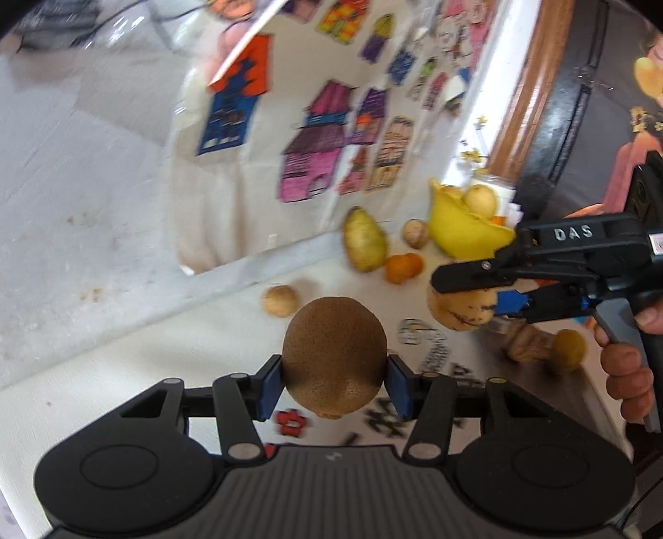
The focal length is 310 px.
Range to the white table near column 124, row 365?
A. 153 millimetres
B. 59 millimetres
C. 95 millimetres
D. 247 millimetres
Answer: A
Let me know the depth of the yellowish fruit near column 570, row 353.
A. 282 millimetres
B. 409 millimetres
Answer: A
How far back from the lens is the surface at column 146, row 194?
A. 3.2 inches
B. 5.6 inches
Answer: B
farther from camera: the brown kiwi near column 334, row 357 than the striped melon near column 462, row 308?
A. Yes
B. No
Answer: B
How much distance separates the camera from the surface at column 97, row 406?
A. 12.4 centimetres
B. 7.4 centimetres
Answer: A
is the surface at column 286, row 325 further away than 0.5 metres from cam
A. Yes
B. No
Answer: B
